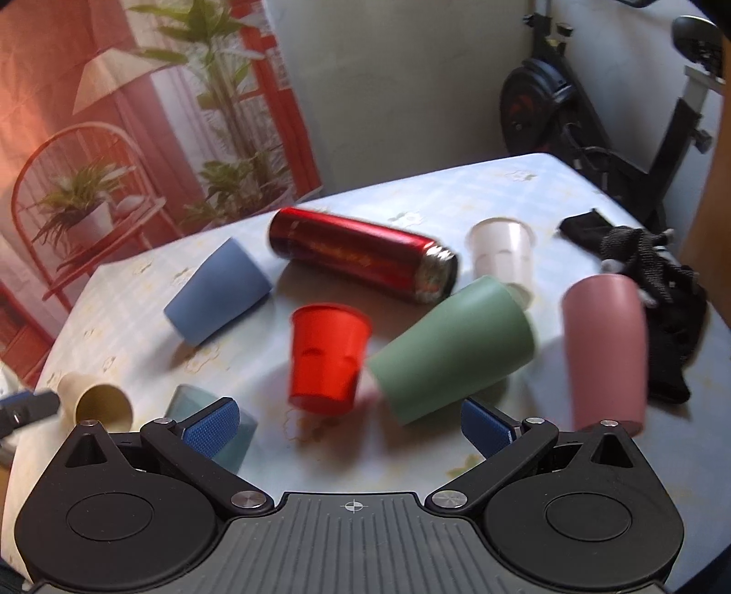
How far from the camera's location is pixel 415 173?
56.84 inches

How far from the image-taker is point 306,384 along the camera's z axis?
0.748 ft

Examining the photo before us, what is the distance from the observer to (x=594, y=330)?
19.4 cm

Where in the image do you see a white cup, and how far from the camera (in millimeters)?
[503, 254], 259 millimeters

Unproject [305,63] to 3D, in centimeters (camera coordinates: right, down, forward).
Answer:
(-19.2, -95.1, 100.4)

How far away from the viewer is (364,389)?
0.270 m

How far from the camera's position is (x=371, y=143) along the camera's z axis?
1311mm

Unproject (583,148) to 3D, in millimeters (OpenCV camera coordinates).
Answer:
(490, -370, 556)

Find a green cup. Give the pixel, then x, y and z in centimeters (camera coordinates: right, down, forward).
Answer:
(450,350), at (5.8, 1.9, 20.8)

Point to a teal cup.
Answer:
[238,439]

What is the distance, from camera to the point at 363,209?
44.7 cm

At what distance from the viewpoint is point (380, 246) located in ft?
0.953

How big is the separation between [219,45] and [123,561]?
41.64 inches

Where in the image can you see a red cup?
(327, 359)

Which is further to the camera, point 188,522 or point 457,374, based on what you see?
point 457,374

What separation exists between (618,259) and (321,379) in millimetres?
317

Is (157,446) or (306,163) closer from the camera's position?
(157,446)

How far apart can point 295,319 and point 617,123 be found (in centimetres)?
130.5

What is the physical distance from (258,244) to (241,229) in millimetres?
67

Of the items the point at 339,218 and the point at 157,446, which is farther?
the point at 339,218

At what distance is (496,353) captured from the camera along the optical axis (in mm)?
205

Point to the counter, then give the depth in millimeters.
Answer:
[457,192], 430 millimeters

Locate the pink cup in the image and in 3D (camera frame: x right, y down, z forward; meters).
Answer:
(606, 357), at (0.165, 0.025, 0.183)
